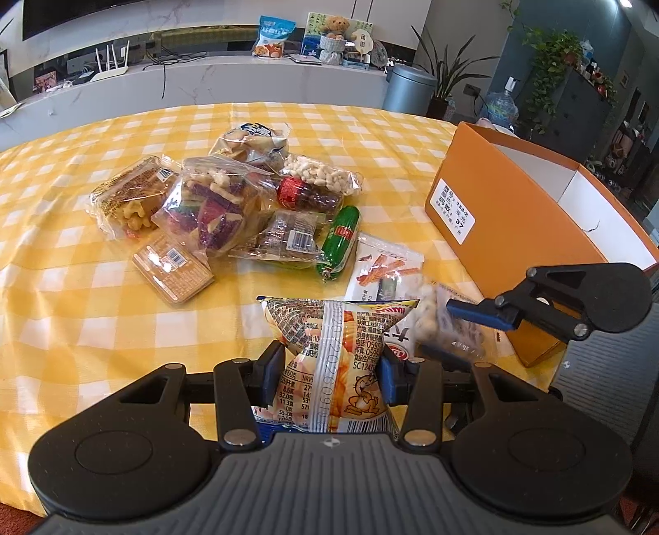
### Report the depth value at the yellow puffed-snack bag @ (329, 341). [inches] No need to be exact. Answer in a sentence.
The yellow puffed-snack bag @ (329, 341) sits about 5 in away.

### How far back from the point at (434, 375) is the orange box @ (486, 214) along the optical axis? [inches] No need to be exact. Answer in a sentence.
The orange box @ (486, 214) is 6 in farther back.

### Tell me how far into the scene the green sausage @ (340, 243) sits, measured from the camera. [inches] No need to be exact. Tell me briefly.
Looks like 9 in.

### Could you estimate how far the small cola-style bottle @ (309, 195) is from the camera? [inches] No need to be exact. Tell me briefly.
Close to 11 in.

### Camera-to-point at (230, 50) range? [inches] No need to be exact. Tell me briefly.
Depth: 50 in.

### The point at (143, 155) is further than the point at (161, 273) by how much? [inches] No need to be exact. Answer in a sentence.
I'd say 4 in.

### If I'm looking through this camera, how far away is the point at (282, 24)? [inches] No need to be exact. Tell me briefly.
Close to 47 in.

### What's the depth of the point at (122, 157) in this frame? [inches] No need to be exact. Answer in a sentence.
It's about 12 in away.

